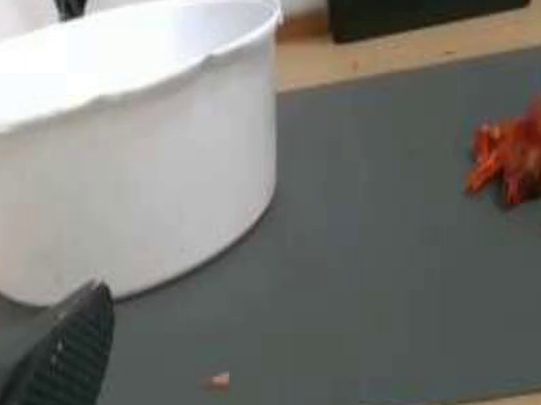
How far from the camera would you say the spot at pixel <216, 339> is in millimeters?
330 mm

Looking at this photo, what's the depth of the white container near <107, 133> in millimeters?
349 mm

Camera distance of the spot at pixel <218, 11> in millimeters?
529 mm

